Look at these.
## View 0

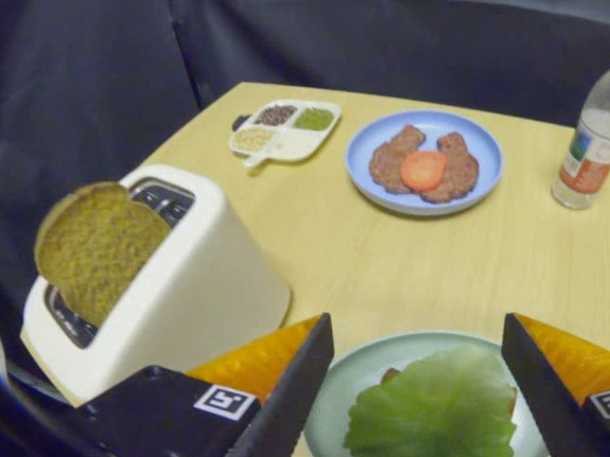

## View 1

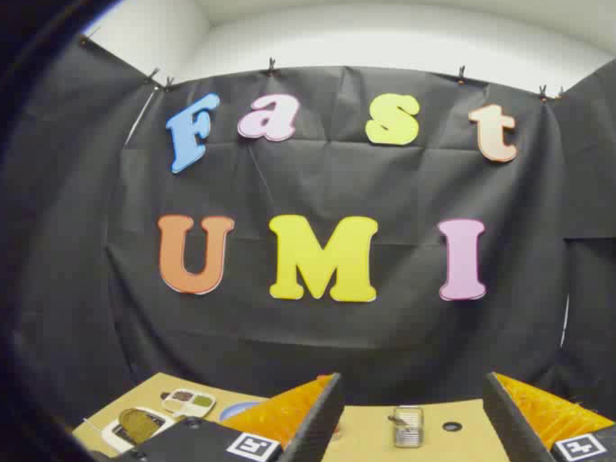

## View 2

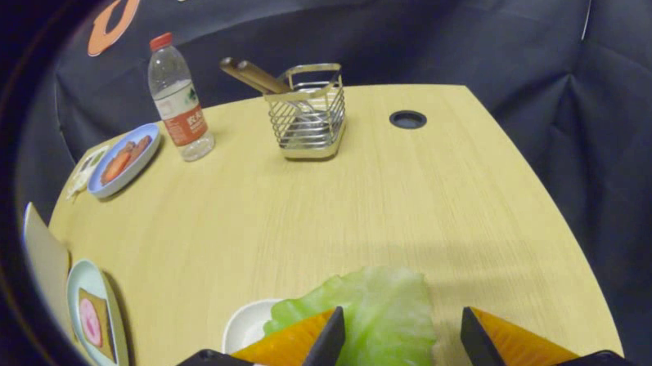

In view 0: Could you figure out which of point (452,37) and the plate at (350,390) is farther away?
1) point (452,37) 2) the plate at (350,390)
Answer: 1)
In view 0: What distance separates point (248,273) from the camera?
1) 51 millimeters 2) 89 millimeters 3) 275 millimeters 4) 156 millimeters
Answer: 3)
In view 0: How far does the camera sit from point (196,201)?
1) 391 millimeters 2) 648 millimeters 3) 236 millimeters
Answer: 3)
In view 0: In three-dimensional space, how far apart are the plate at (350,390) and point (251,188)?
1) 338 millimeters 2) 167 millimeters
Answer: 1)
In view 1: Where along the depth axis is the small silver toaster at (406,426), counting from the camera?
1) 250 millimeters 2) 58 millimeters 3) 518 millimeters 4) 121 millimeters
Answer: 3)
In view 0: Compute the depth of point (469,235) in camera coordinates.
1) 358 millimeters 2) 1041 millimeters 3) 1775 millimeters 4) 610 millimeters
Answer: 1)
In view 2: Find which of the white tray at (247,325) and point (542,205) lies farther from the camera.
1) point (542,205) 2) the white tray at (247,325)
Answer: 1)
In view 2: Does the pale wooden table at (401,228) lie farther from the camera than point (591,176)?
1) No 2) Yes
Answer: 1)
